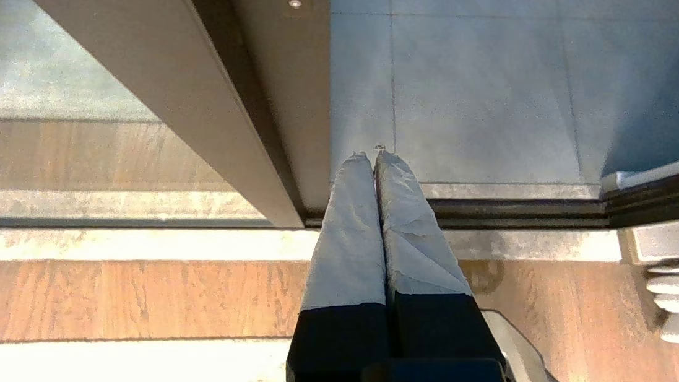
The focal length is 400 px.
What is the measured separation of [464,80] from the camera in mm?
1328

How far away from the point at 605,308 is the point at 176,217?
4.314 feet

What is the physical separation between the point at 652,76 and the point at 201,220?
5.140 ft

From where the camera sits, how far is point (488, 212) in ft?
4.003

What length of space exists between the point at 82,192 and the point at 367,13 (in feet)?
3.646

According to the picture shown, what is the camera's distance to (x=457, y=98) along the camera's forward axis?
51.82 inches

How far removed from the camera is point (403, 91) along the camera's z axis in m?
1.315

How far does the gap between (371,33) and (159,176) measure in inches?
33.21

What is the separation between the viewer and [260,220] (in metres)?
1.185

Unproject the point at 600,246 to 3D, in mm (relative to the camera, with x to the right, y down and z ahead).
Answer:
(775, 165, 1188)

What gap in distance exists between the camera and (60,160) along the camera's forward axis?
4.203ft

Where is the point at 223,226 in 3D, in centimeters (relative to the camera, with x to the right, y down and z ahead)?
(-35.0, 10.3, 119.1)

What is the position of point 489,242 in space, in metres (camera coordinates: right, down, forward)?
(0.444, 0.151, 1.194)

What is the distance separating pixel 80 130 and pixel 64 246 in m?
0.377

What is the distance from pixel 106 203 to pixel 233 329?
576mm

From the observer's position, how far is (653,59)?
1353mm

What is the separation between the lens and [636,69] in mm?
1346

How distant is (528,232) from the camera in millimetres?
1200
